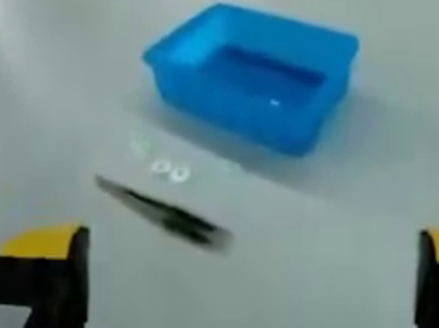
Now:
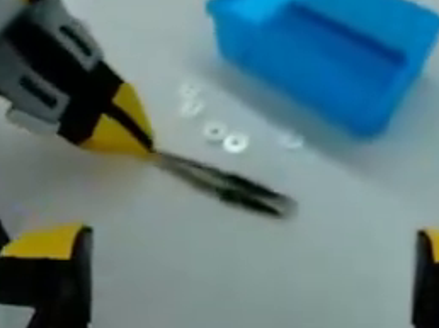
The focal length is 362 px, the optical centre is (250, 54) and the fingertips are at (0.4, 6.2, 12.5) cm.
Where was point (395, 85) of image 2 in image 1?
[318, 106]
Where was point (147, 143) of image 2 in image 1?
[99, 182]
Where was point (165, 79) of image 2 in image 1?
[113, 125]
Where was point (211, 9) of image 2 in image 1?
[149, 59]
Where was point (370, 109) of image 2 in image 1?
[298, 131]
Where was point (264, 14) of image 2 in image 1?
[198, 59]
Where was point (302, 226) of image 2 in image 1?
[243, 248]
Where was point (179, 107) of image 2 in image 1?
[127, 149]
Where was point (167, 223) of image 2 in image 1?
[123, 250]
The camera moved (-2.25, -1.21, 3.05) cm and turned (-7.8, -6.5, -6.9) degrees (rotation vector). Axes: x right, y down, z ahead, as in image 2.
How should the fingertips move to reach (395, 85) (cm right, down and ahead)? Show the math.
Match in image 1: (318, 106)
Lens distortion: too large to triangulate
Estimated depth ≈ 22.3 cm
Right of the camera ≈ 9.5 cm
Down from the camera ≈ 2.1 cm
From the fingertips = (right, down, depth) − fingertips = (9.5, 2.1, 22.3) − (0.4, 6.2, 12.5) = (9.1, -4.1, 9.8) cm
Is that point where the fingertips would close? no
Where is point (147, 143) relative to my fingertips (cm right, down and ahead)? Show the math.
Match in image 1: (99, 182)
Lens distortion: too large to triangulate
Estimated depth ≈ 24.3 cm
Right of the camera ≈ -7.3 cm
Down from the camera ≈ 6.3 cm
From the fingertips = (right, down, depth) − fingertips = (-7.3, 6.3, 24.3) − (0.4, 6.2, 12.5) = (-7.7, 0.1, 11.8) cm
Is that point where the fingertips would close? no
